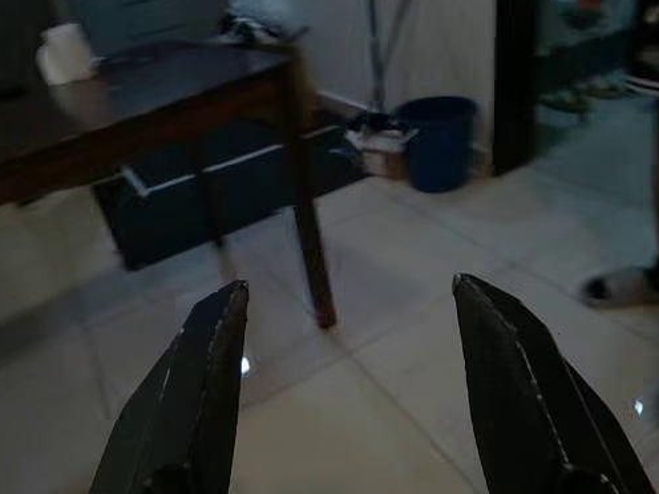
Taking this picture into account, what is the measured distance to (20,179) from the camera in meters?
0.843

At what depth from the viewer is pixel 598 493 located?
7.0 centimetres

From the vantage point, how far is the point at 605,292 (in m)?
1.324

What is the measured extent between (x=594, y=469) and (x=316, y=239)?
3.870ft

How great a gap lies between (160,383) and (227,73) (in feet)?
3.298

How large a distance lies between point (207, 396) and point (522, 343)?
48 mm

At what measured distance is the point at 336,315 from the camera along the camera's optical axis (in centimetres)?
142.2

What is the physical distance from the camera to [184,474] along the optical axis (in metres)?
0.068

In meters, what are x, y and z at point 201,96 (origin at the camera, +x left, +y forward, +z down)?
(0.221, 0.937, -0.260)

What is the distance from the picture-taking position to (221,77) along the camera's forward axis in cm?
99.0

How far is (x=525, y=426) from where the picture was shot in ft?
0.265

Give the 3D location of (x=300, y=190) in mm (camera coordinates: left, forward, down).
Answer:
(61, 1169, -120)

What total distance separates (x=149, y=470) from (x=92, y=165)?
908mm

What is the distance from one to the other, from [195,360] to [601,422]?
2.27 inches

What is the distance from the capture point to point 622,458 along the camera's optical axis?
2.85 inches

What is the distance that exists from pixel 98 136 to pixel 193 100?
0.547 feet

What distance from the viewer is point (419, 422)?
1124 mm

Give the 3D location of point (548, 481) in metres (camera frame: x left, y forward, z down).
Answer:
(-0.028, 0.074, 0.031)
